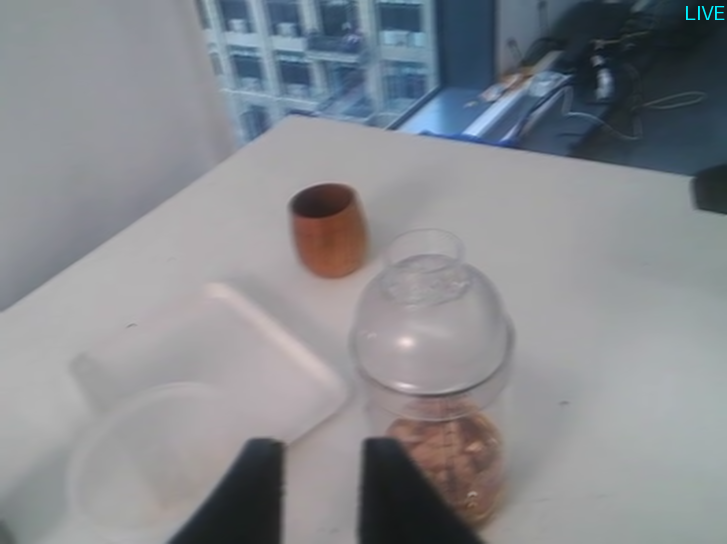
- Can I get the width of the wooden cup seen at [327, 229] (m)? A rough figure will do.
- Maybe 0.08 m.
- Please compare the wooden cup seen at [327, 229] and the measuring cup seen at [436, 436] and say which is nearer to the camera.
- It's the measuring cup.
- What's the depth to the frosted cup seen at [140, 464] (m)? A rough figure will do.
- The camera is 0.54 m from the frosted cup seen at [140, 464].
